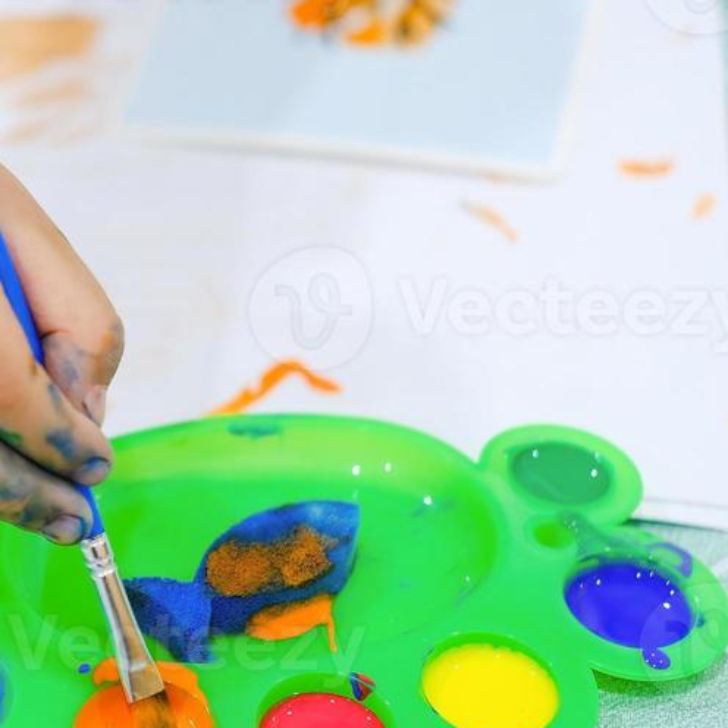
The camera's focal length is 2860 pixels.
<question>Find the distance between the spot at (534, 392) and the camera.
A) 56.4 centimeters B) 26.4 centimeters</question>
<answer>A) 56.4 centimeters</answer>
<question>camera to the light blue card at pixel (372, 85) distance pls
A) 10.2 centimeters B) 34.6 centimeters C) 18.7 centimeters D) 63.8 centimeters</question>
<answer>D) 63.8 centimeters</answer>
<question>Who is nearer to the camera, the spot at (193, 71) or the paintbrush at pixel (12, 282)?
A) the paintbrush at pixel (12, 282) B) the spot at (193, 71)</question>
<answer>A) the paintbrush at pixel (12, 282)</answer>
